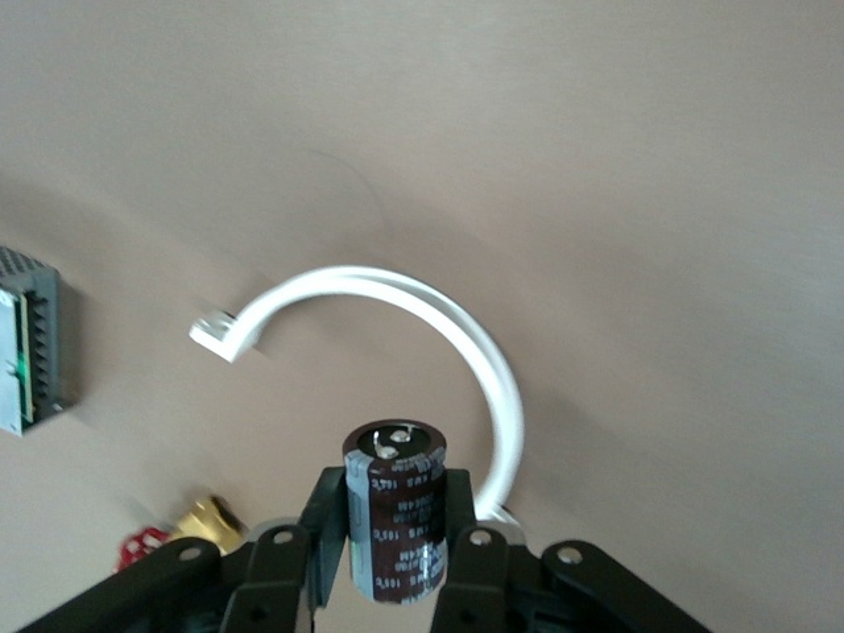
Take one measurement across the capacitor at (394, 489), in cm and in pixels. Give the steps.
Real size ≈ 5.2 cm
Edges: (394, 420), (394, 603)
Size in pixels = 603 - 420 = 183 px
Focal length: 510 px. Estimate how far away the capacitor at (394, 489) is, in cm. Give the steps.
Distance from the camera = focal length · real size / size in pixels = 510 · 5.2 / 183 = 14.5 cm
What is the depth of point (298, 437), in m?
0.30
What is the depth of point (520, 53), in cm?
20.4
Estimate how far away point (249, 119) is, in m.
0.24
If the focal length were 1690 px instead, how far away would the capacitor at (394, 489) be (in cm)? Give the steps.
Distance from the camera = focal length · real size / size in pixels = 1690 · 5.2 / 183 = 48.0 cm
